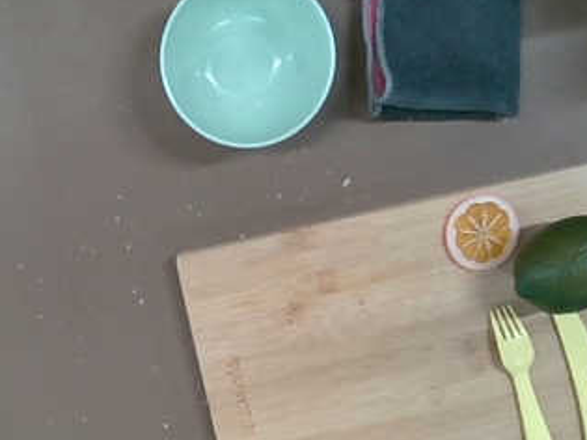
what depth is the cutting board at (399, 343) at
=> 0.582m
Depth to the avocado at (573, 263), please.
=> 0.532m
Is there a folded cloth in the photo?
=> Yes, there is
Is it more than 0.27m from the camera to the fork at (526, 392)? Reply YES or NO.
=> YES
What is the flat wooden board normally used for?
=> Cutting food on
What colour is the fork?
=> Pale yellow
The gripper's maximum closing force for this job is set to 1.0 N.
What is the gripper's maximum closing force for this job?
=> 1.0 N
